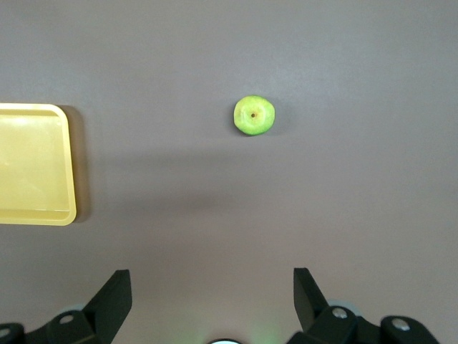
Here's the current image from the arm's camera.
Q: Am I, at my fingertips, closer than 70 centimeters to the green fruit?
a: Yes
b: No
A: a: Yes
